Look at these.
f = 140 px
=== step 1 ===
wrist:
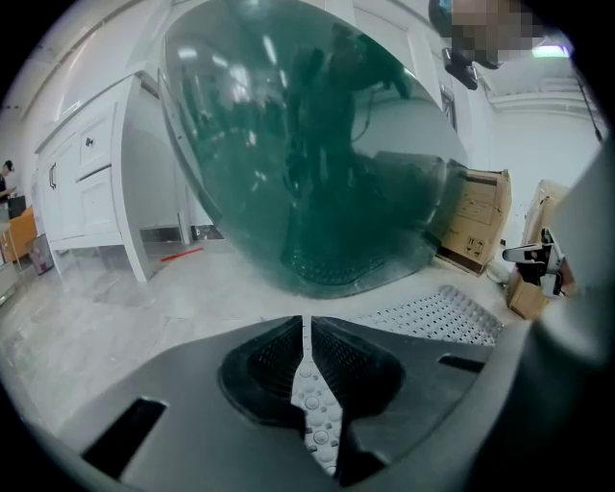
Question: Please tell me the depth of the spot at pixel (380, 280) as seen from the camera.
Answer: Approximately 42.7cm

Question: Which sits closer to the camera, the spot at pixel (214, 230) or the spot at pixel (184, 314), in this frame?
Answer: The spot at pixel (184, 314)

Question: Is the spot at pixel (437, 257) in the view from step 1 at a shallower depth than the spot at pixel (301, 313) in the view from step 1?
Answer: No

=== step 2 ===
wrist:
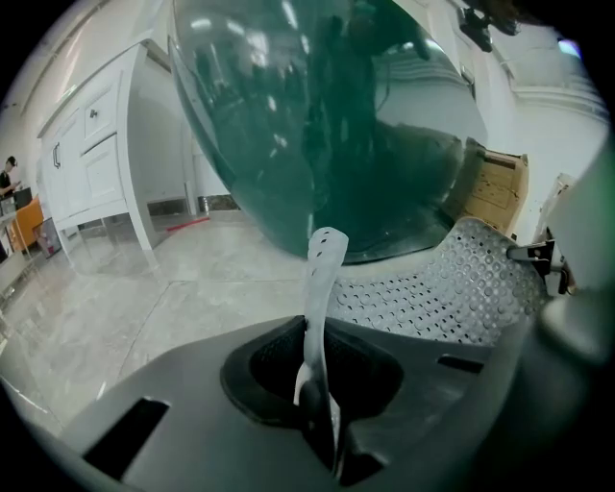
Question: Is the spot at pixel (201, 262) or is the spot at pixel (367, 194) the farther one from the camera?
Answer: The spot at pixel (201, 262)

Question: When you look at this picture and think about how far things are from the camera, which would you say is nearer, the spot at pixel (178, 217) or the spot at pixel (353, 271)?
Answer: The spot at pixel (353, 271)

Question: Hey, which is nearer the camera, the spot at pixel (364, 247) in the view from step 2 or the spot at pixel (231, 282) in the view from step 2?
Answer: The spot at pixel (231, 282) in the view from step 2

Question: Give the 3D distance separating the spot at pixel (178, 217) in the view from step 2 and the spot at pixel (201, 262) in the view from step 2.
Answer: Approximately 61.5cm

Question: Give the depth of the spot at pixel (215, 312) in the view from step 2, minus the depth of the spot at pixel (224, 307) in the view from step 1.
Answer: -10.7cm

